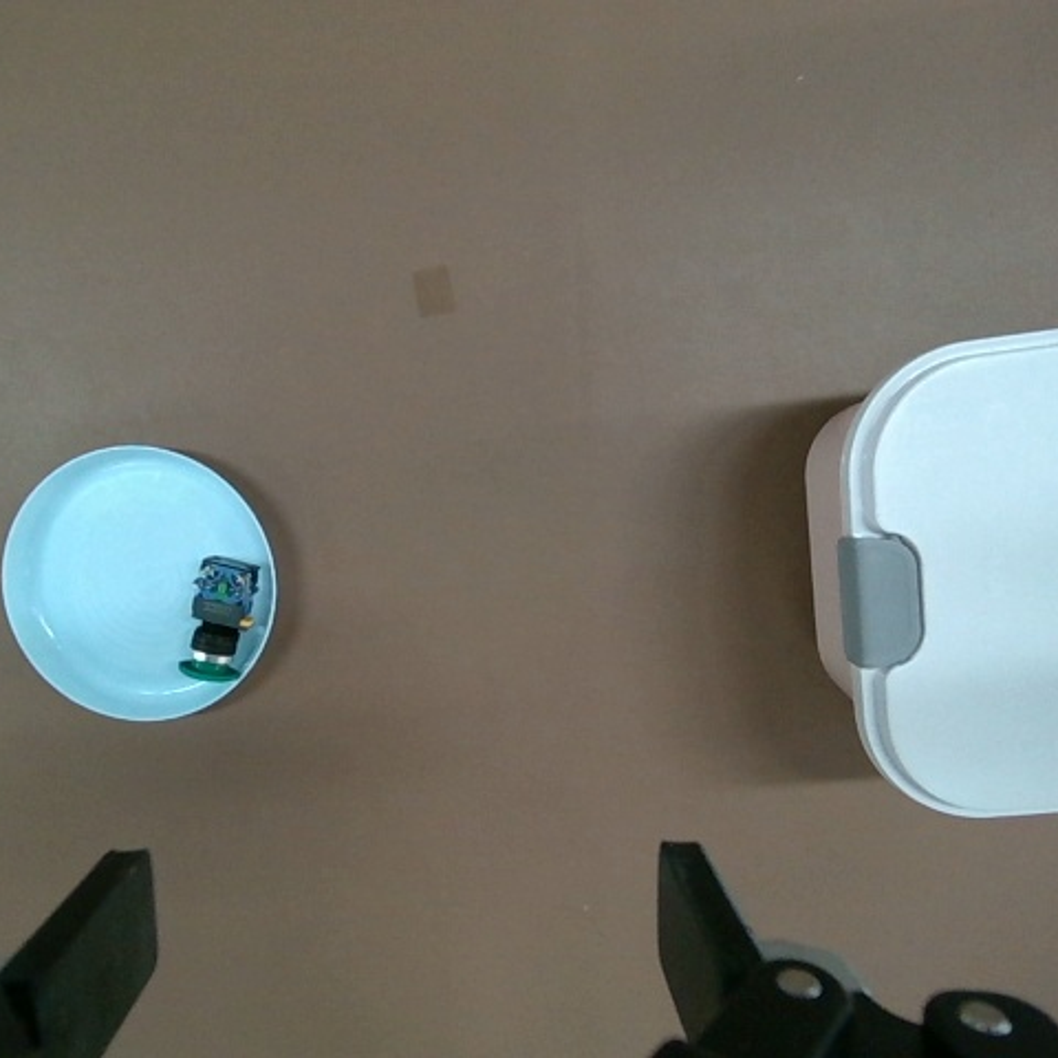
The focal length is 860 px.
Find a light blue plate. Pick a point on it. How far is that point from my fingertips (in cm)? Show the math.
Where the fingertips would meet: at (411, 861), depth ≈ 16.4 cm
Light blue plate: at (113, 534), depth ≈ 57.7 cm
Forward = object depth - fingertip depth = 57.7 - 16.4 = 41.3 cm
Right of the fingertips ≈ -22.8 cm
Down from the fingertips ≈ -6.5 cm
Total distance = √(forward² + right² + down²) = √(41.3² + (-22.8)² + (-6.5)²) = 47.6 cm
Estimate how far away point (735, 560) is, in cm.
56.6
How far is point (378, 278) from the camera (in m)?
0.554
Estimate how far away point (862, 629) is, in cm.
41.3
